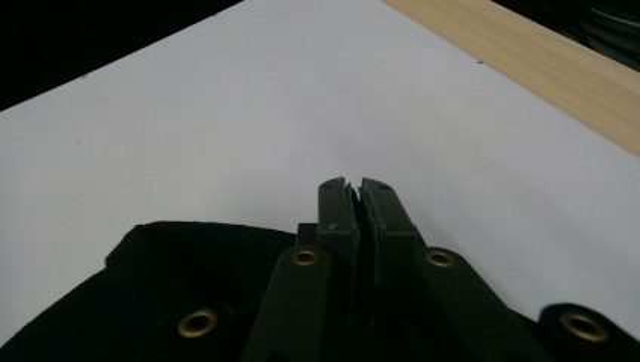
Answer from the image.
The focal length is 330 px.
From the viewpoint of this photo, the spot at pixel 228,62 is 26.8 cm away.
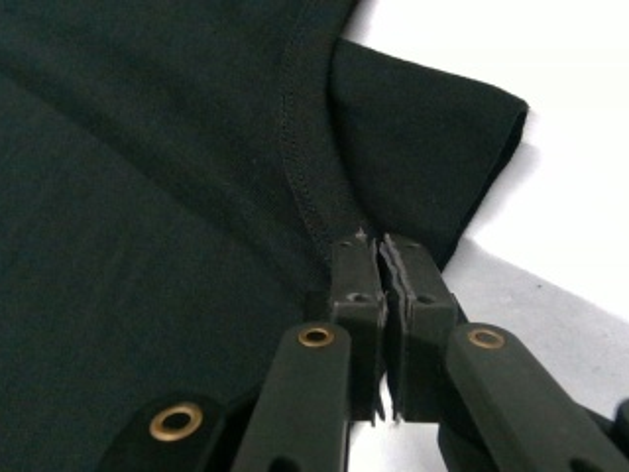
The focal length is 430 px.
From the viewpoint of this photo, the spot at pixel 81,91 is 20.7 cm away.
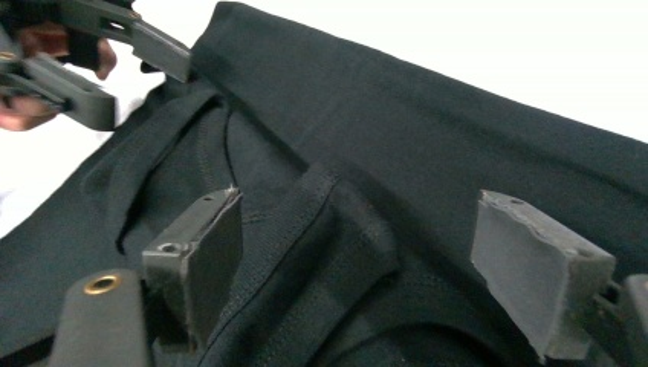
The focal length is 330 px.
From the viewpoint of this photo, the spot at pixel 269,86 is 22.7 cm away.
